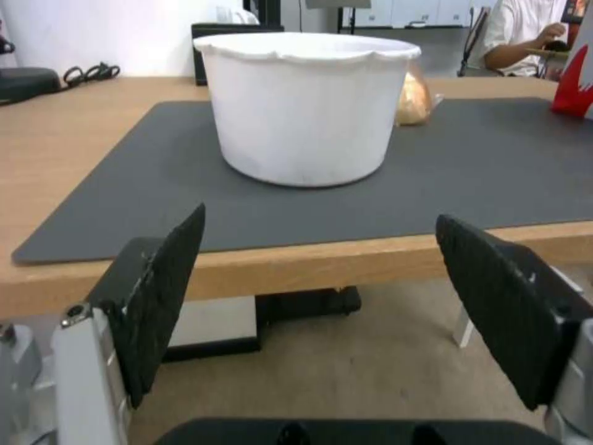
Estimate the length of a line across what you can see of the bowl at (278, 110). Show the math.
Physical size ~ 19.0 cm
Edge pixels: (213, 113), (399, 106)
Size in pixels = sqrt((399 - 213)**2 + (113 - 106)**2) = 186 px
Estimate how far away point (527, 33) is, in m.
1.882
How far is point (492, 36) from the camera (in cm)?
189.6
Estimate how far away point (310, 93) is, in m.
0.255
